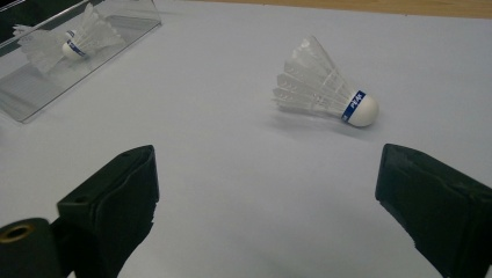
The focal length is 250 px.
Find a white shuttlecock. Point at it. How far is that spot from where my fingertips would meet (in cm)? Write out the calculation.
Where the fingertips would meet: pixel (265, 153), depth ~ 11.2 cm
White shuttlecock: pixel (96, 36), depth ~ 36.0 cm
Forward = object depth - fingertip depth = 36.0 - 11.2 = 24.8 cm
Right of the fingertips ~ -22.3 cm
Down from the fingertips ~ -15.4 cm
Total distance = sqrt(forward**2 + right**2 + down**2) = sqrt(24.8**2 + (-22.3)**2 + (-15.4)**2) = 36.7 cm
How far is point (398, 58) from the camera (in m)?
0.257
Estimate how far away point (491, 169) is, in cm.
16.7
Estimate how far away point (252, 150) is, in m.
0.211
